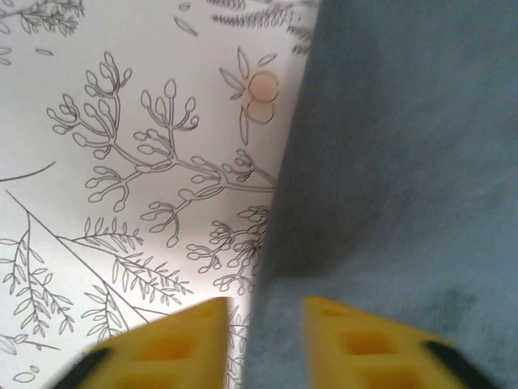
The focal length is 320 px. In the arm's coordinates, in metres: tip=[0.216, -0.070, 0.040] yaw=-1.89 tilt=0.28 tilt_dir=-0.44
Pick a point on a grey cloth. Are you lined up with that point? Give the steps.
Grey cloth: pixel (394, 216)
Spot straight below the gripper: (264, 272)
Gap right in the image ≈ 0.048 m
Gap up in the image ≈ 0.021 m
Image right, in the arm's axes = (cos(yaw), sin(yaw)) = (cos(-1.89), sin(-1.89)) = (-0.314, -0.949)
Image up, in the arm's axes = (-sin(yaw), cos(yaw)) = (0.949, -0.314)
Move = gap right × image right + gap up × image up = 0.048 × (-0.314, -0.949) + 0.021 × (0.949, -0.314) = (0.005, -0.052) m
Target = tip + move = (0.216, -0.070) + (0.005, -0.052) = (0.221, -0.122) m
Distance to move = √(0.005² + (-0.052)²) = 0.052 m
Lined up (within 0.02 m)? 0.052 ≥ 0.02, so no
